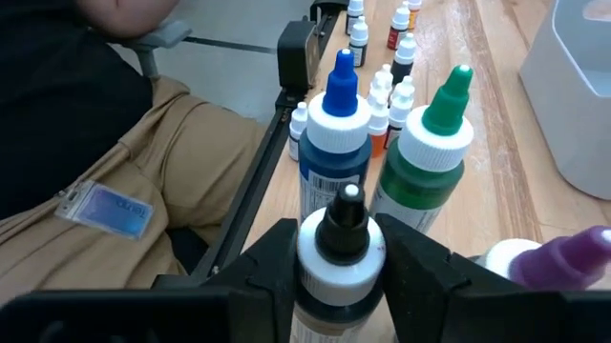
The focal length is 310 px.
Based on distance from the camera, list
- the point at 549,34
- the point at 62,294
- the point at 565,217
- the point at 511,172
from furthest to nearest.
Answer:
the point at 549,34 > the point at 511,172 > the point at 565,217 > the point at 62,294

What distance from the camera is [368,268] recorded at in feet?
0.284

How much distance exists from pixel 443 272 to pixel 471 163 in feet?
0.667

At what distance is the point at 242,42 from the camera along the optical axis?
195.9 cm

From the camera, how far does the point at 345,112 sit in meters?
0.126

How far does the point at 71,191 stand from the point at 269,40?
1775 millimetres

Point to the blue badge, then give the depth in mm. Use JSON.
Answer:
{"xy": [103, 210], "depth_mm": 449}

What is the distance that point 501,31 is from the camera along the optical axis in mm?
383

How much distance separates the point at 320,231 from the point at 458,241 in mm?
147

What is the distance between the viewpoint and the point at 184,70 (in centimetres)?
174.9

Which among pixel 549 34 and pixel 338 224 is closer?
pixel 338 224

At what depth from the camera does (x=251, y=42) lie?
1.959 m

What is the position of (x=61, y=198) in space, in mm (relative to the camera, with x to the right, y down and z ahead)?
(-341, 36, 427)

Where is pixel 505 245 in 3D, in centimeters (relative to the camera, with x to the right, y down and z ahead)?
(5.8, 2.1, 9.0)

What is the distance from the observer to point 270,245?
80mm

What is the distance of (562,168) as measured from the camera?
0.228 m

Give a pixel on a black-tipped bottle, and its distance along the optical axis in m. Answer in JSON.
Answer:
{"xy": [341, 242], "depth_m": 0.083}

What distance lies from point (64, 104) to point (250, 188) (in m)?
0.367

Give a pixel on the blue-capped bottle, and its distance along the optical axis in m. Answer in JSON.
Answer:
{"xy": [336, 143], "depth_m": 0.129}
